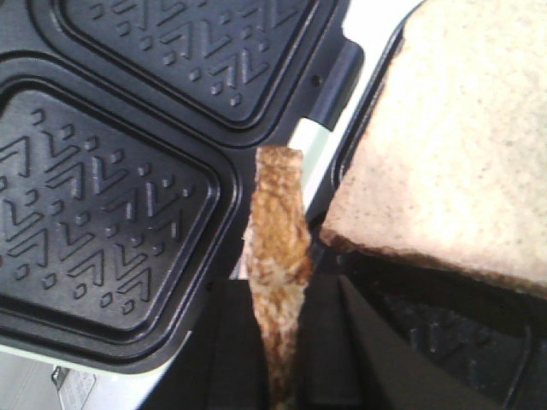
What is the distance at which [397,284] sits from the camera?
0.172m

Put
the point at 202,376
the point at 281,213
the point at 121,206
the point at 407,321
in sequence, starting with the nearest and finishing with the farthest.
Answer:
the point at 202,376 → the point at 281,213 → the point at 407,321 → the point at 121,206

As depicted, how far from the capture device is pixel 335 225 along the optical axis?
182 millimetres

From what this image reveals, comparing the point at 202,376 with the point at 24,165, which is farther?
the point at 24,165

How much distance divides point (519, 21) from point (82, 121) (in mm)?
186

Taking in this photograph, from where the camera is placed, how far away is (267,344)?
92 mm

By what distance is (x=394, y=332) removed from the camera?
0.088m

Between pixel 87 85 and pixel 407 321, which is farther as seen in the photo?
pixel 87 85

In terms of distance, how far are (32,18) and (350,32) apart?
0.529 feet

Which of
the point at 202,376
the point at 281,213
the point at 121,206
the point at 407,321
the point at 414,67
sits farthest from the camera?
the point at 121,206

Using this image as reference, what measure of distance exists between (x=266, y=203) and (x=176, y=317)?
5.53 inches

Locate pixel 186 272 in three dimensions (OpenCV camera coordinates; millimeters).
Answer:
(-45, 41, 224)

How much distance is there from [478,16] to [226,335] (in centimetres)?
15.8

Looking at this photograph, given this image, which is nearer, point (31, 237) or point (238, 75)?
point (31, 237)

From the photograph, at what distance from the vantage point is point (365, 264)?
188 millimetres

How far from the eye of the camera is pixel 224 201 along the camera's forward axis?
0.750 ft

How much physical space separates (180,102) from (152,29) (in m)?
0.036

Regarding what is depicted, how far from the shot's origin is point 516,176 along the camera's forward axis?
131mm

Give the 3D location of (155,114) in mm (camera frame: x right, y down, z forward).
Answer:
(-57, -40, 209)

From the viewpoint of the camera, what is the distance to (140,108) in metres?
0.205

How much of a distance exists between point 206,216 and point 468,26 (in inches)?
5.89

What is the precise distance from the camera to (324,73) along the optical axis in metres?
0.242

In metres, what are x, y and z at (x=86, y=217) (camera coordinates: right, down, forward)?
(-0.088, 0.011, 0.203)
